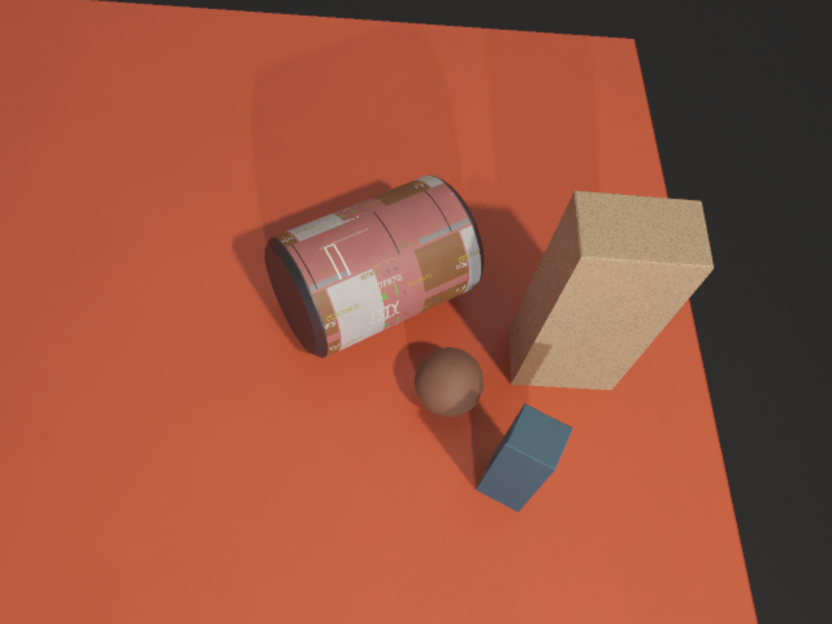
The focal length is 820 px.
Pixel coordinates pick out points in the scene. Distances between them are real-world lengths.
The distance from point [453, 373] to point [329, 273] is 8.7 cm.
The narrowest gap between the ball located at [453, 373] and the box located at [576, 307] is 2.2 cm.
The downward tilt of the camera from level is 61 deg.
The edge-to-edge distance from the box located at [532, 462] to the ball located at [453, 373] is 2.5 cm.
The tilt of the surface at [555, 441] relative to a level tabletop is 0 deg.
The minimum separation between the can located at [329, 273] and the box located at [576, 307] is 2.7 cm.
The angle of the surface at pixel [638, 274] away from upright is 0 deg.
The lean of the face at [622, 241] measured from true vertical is 90 deg.
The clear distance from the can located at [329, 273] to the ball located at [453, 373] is 2.4 cm.
